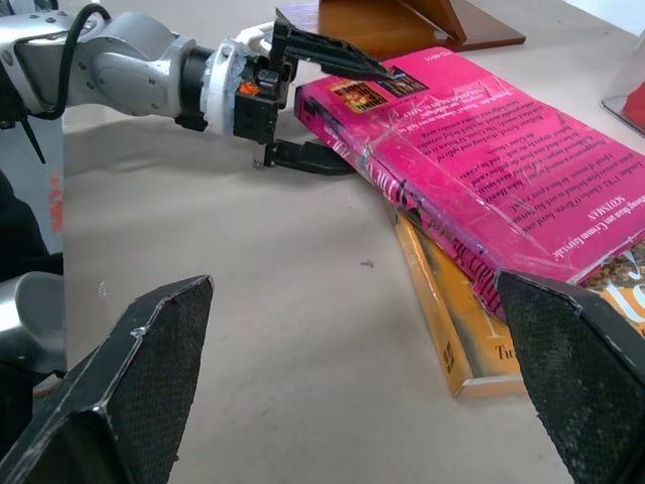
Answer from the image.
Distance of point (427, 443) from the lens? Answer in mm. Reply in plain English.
I'd estimate 188 millimeters.
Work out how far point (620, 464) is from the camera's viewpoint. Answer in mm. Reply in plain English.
Depth: 62 millimeters.
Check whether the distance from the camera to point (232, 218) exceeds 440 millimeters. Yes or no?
no
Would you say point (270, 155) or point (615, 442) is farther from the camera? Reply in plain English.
Point (270, 155).
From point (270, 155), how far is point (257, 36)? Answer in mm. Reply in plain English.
~84 millimeters
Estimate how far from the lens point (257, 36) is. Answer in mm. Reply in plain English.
Roughly 279 millimeters from the viewpoint.
